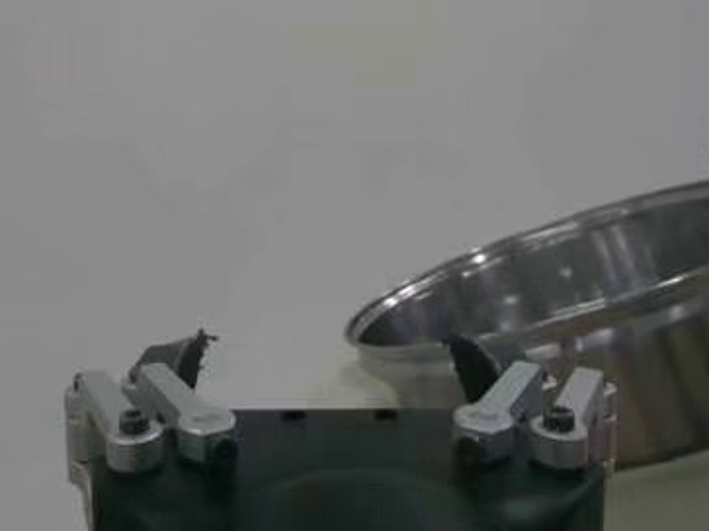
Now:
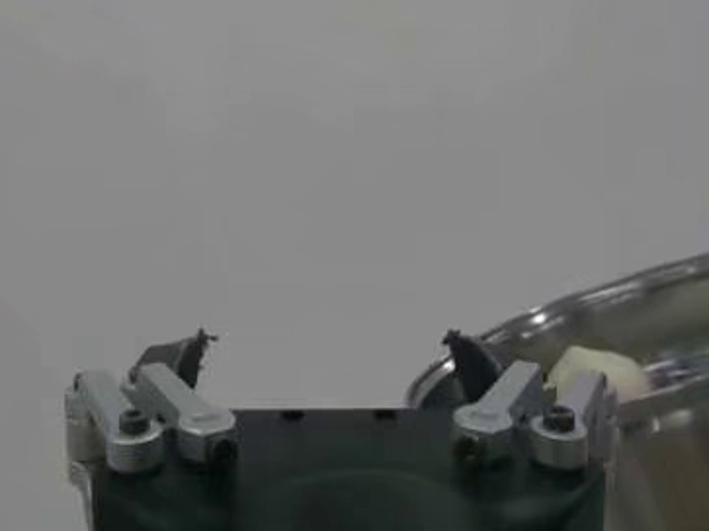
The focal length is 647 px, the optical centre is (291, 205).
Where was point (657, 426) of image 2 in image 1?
[580, 345]
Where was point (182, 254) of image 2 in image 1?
[128, 195]
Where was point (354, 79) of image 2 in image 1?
[305, 19]
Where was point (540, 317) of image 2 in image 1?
[480, 257]
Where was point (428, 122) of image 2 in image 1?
[379, 65]
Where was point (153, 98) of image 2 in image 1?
[97, 33]
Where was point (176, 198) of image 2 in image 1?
[122, 137]
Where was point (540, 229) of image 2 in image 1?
[485, 175]
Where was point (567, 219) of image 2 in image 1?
[512, 166]
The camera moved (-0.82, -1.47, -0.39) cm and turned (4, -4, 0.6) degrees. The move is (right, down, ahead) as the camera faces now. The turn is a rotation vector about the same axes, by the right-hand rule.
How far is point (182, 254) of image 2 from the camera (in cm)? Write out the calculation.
Same point in image 1: (128, 195)
Lens distortion: small
Without the rotation = (128, 195) rotated by (-4, 4, -0.6) degrees = (175, 241)
Shift in y = 241 - 254 = -13 px
Pixels from centre = 241 - 205 = 36 px
Depth = (focal length * move down - pixels from centre * move ahead) / shift = (647 * (-1.47) - 36 * (-0.39)) / (-13) = (-951.09 - (-14.04)) / (-13) = -937.05 / (-13) = 72.1 cm
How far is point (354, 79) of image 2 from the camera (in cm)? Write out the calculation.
Same point in image 1: (305, 19)
Lens distortion: small
Without the rotation = (305, 19) rotated by (-4, 4, -0.6) degrees = (348, 66)
Shift in y = 66 - 79 = -13 px
Pixels from centre = 66 - 205 = -139 px
Depth = (focal length * move down - pixels from centre * move ahead) / shift = (647 * (-1.47) - (-139) * (-0.39)) / (-13) = (-951.09 - 54.21) / (-13) = -1005.3 / (-13) = 77.3 cm
